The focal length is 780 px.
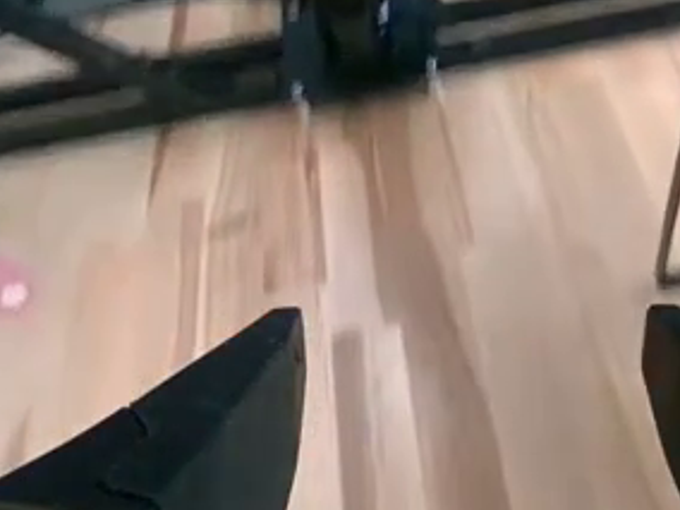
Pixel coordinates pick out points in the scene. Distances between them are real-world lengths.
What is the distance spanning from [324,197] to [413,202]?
0.213 feet

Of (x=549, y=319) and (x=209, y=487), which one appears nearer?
(x=209, y=487)

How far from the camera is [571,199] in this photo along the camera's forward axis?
512 millimetres

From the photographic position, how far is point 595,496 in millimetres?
397

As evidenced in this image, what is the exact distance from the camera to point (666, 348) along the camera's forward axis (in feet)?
0.314

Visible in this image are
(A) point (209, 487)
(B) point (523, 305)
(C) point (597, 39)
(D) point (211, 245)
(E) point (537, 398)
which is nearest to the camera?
(A) point (209, 487)

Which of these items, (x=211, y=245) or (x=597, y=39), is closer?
(x=211, y=245)

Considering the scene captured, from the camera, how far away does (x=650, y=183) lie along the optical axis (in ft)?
1.663

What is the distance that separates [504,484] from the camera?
41.2 centimetres

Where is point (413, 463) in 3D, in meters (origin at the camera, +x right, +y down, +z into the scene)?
(0.041, 0.113, 0.430)

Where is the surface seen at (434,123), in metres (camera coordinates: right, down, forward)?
(0.073, -0.100, 0.582)

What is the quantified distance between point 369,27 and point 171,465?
1.799ft

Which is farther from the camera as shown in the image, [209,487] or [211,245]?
[211,245]

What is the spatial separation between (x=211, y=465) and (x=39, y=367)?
1.599 feet

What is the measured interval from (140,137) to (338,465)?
0.330 m

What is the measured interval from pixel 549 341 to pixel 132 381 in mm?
256

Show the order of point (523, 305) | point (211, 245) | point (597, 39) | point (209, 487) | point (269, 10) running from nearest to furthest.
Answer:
point (209, 487) → point (523, 305) → point (211, 245) → point (597, 39) → point (269, 10)

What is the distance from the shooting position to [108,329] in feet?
1.732

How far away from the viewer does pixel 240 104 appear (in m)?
0.628

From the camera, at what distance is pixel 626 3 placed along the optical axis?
2.018 ft

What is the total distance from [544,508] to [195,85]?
408mm

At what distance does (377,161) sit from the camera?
0.570 meters

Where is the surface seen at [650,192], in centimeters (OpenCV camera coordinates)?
(20.8, -4.1, 50.3)
